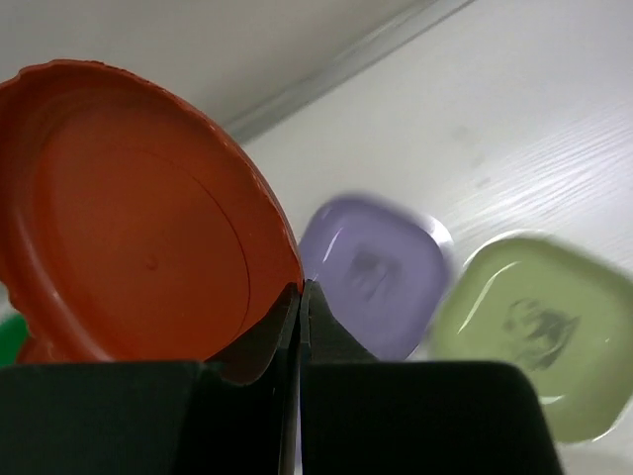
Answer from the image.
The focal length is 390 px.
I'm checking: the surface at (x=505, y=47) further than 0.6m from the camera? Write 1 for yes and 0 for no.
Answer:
0
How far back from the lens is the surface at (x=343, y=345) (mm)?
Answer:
approximately 85mm
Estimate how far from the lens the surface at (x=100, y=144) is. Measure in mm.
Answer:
approximately 154mm
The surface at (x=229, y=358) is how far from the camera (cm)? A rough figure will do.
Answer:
approximately 8cm
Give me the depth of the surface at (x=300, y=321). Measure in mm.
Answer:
approximately 103mm
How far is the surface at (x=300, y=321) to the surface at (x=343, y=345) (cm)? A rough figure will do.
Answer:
approximately 2cm
